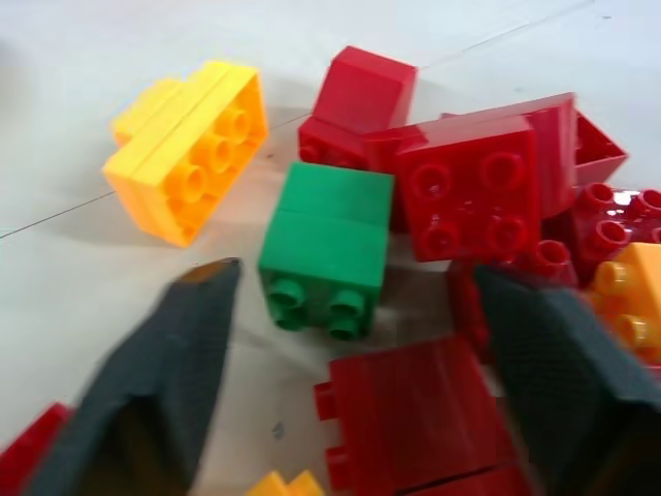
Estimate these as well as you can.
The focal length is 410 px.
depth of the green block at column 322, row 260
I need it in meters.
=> 0.102m.
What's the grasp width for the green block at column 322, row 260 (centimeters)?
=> 3.1cm.
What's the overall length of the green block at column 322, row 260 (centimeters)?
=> 4.6cm.
